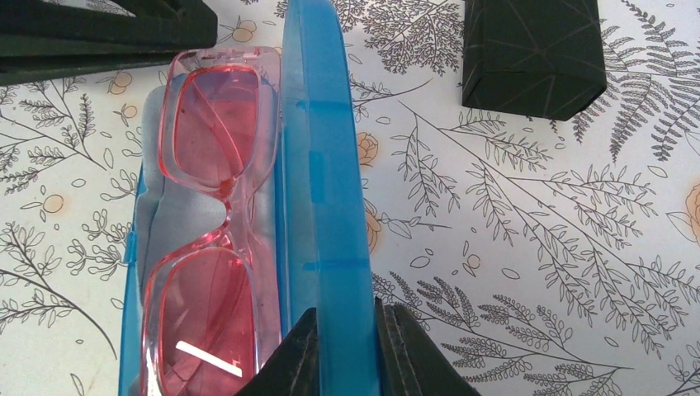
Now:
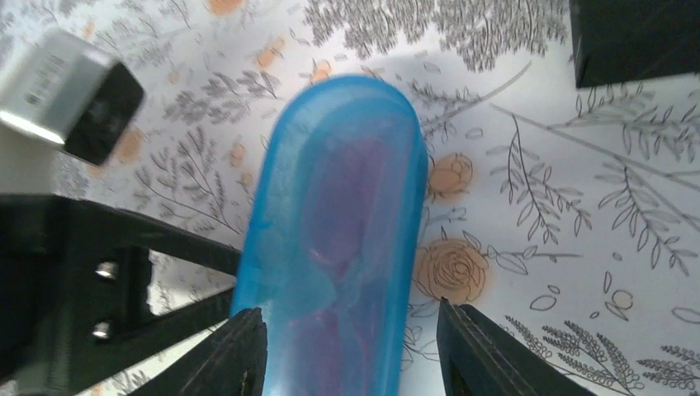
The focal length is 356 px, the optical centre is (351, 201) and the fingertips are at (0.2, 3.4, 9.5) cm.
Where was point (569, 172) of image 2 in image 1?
[449, 164]
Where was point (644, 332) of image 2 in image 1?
[484, 285]
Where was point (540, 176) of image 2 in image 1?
[428, 164]
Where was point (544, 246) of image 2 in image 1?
[426, 217]
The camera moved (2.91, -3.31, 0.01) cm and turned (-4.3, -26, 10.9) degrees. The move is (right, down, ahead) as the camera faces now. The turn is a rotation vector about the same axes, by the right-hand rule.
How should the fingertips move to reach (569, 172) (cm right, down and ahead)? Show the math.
In image 1: (449, 164)
Lens distortion: small
Corrected for the turn = (449, 164) rotated by (4.3, 26, -10.9) degrees = (651, 80)
Shift in y = 80 − 172 = -92 px
Pixels from centre = 80 − 201 = -121 px
Depth = (focal length × move down − pixels from centre × move ahead) / shift = (356 × (-3.31) − (-121) × 0.01) / (-92) = (-1178.36 − (-1.21)) / (-92) = -1177.15 / (-92) = 12.8 cm
Right of the camera = (x − centre x) × depth / focal length = (569 − 351) × 12.8 / 356 = 7.8 cm
Down from the camera = (y − centre y) × depth / focal length = (172 − 201) × 12.8 / 356 = -1.0 cm
Offset = (right, down, depth) − fingertips = (7.8, -1.0, 12.8) − (0.2, 3.4, 9.5) = (7.6, -4.4, 3.3) cm
Between the fingers? no
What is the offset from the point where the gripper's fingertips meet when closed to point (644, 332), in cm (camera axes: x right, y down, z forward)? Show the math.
In image 1: (484, 285)
Lens distortion: small
Corrected for the turn = (484, 285) rotated by (4.3, 26, -10.9) degrees = (739, 227)
Shift in y = 227 − 332 = -105 px
Pixels from centre = 227 − 201 = 26 px
Depth = (focal length × move down − pixels from centre × move ahead) / shift = (356 × (-3.31) − 26 × 0.01) / (-105) = (-1178.36 − 0.26) / (-105) = -1178.62 / (-105) = 11.2 cm
Right of the camera = (x − centre x) × depth / focal length = (644 − 351) × 11.2 / 356 = 9.2 cm
Down from the camera = (y − centre y) × depth / focal length = (332 − 201) × 11.2 / 356 = 4.1 cm
Offset = (right, down, depth) − fingertips = (9.2, 4.1, 11.2) − (0.2, 3.4, 9.5) = (9.0, 0.7, 1.7) cm
Between the fingers? no
